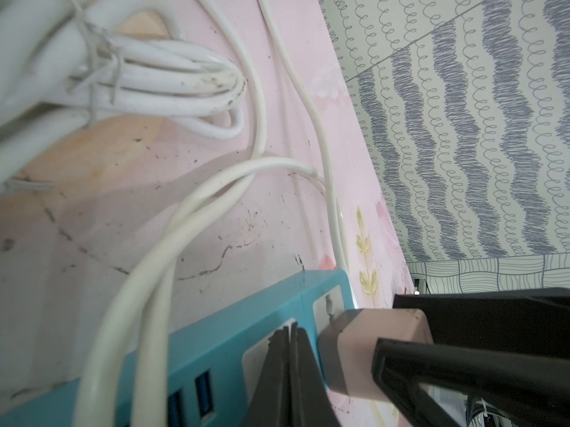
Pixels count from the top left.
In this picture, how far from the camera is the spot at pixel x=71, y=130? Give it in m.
0.075 m
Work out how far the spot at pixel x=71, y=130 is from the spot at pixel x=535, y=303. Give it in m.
0.196 m
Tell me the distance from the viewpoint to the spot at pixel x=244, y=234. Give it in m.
0.141 m
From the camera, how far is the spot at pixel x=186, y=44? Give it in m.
0.110 m
